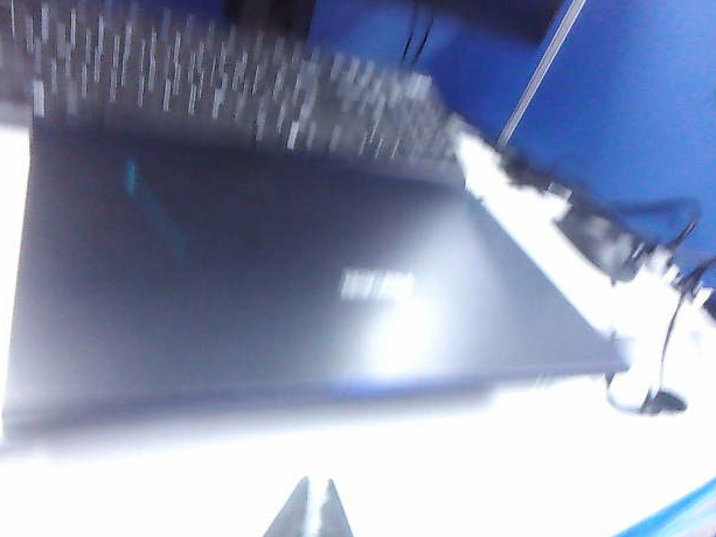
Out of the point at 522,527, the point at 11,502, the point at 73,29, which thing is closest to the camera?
the point at 11,502

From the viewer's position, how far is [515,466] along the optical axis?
1.048 ft

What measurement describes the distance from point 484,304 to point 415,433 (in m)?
0.092

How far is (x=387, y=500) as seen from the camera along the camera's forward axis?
10.59 inches

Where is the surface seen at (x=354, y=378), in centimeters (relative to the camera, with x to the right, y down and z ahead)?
(-0.2, 5.2, 24.7)

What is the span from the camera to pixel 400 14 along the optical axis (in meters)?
0.689

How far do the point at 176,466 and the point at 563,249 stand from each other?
1.314 ft

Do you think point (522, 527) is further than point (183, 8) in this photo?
No

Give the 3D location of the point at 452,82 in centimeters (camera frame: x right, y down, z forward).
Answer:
(14.5, -28.5, 81.1)

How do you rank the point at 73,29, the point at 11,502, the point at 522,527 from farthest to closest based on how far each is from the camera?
the point at 73,29, the point at 522,527, the point at 11,502

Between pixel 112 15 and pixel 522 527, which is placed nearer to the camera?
pixel 522 527

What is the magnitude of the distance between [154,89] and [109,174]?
0.125 m

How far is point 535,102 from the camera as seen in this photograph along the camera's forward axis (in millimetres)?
895

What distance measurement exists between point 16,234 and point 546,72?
2.720ft

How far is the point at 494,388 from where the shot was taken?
29.3cm

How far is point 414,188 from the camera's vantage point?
1.439ft

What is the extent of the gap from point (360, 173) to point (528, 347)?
0.626ft

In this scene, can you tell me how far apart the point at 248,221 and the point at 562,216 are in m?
0.373

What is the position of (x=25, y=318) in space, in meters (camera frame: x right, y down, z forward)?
(-0.131, 0.020, 0.213)

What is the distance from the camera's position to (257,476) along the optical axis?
25.4cm

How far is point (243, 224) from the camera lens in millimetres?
313

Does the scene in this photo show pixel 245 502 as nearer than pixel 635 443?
Yes

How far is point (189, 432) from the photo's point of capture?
0.852 feet
